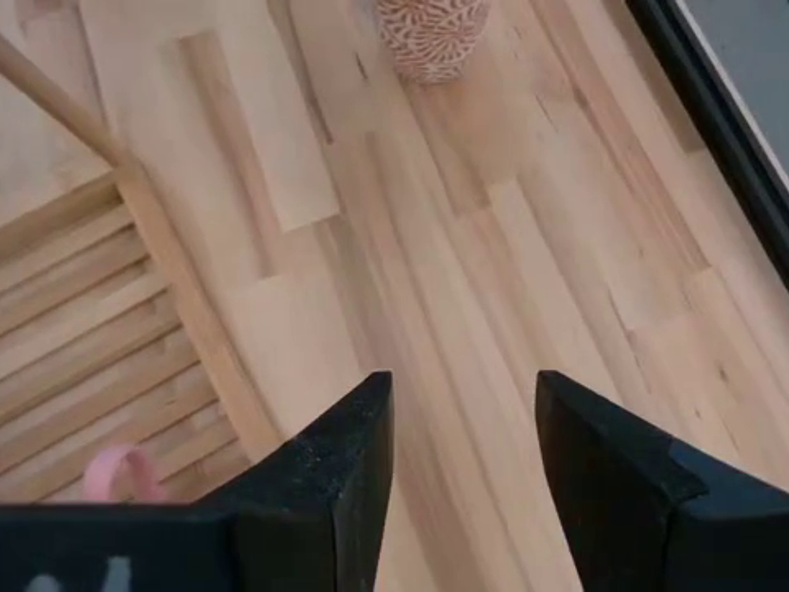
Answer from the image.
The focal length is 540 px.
For alignment with the pink mug located at (114, 466), is a left correction of the hand required? (Y/N) Y
Tell me the gap between the fingertips and the orange-patterned mug located at (433, 30). The gap between the jaw tips and the orange-patterned mug located at (433, 30) is about 279 mm.
Along the approach direction, how far must the gripper still advance to reach the pink mug located at (114, 466)? The along-axis distance from the fingertips to the pink mug located at (114, 466) works out to 106 mm.
Please report the up or down distance, in the wrist camera image, between the gripper's pointing line and the pink mug located at (114, 466). Measured in the wrist cam image, the pink mug located at (114, 466)'s vertical distance from the end effector's aim line is 103 mm down.
